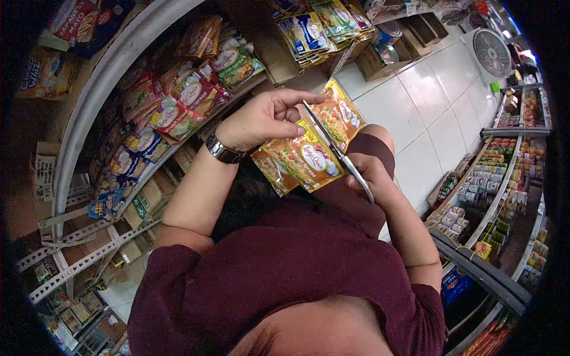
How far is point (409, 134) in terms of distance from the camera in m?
0.869

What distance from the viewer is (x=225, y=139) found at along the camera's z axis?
225mm

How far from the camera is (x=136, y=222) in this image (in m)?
0.539

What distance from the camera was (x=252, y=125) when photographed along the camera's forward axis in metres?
0.211

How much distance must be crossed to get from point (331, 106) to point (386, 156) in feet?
0.884

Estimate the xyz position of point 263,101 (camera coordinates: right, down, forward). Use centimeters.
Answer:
(-2.1, -9.3, 21.5)

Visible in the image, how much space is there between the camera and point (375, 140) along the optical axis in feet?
1.383

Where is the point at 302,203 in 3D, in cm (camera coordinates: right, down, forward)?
(4.6, 5.9, 37.3)

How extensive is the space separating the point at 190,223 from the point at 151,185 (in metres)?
0.448

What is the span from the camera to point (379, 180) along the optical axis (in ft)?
0.815

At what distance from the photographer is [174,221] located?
262 mm

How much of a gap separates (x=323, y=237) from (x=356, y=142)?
0.251 meters

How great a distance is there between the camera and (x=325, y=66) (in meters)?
0.831

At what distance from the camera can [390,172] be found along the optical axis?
0.414 meters

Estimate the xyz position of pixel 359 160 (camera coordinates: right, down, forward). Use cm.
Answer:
(12.3, -2.3, 26.3)
